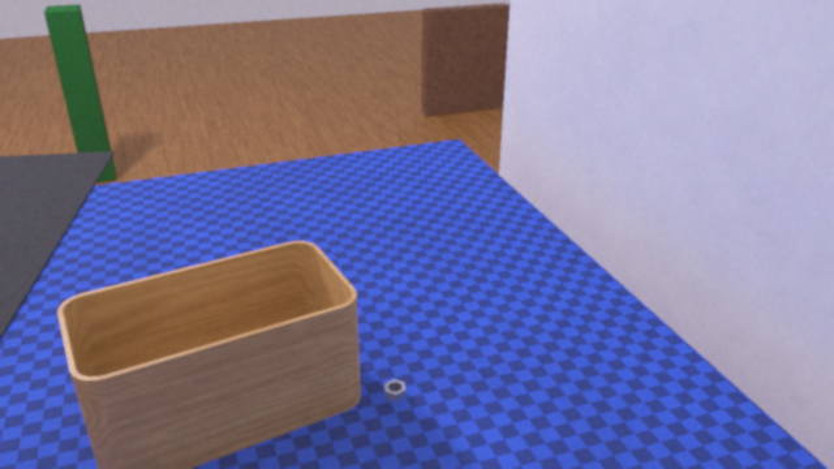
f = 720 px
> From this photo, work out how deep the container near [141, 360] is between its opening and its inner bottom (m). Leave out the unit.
0.06
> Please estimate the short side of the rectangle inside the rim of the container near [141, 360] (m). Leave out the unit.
0.06
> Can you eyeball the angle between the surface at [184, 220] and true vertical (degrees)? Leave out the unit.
90
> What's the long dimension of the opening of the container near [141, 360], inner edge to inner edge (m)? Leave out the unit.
0.11
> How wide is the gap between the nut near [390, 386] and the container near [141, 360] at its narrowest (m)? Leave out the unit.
0.01
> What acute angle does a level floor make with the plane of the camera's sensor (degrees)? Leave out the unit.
61
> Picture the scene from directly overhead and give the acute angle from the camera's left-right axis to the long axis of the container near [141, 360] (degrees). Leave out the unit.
29
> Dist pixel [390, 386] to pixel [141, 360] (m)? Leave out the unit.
0.12
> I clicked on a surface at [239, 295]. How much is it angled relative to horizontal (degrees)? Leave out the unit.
90
